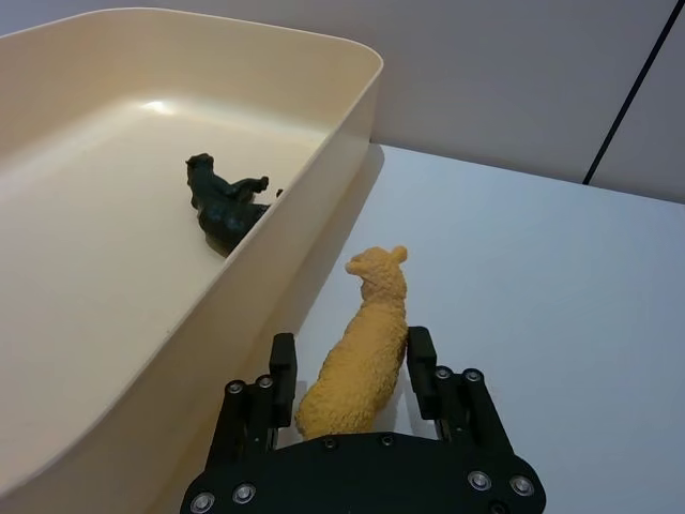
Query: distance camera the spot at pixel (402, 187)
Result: 31.5 cm
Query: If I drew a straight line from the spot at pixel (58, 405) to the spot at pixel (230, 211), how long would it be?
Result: 13.2 cm
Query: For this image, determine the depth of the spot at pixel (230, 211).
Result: 25.6 cm
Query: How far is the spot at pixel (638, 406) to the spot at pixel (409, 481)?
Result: 16.5 cm
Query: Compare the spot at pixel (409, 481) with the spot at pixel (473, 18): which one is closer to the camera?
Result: the spot at pixel (409, 481)
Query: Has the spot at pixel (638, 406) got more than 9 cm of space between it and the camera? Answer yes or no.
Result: yes
